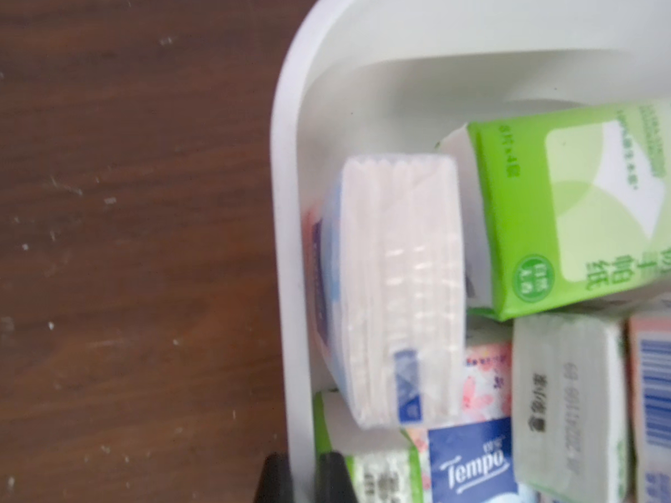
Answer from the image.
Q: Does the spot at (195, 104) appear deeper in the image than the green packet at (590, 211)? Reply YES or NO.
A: YES
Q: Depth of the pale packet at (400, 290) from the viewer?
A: 0.078 m
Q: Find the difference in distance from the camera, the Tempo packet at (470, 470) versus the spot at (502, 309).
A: 0.025 m
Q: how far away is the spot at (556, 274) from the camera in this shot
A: 0.103 m
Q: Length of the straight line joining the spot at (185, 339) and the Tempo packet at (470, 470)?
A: 0.109 m
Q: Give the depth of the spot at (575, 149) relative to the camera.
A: 0.106 m
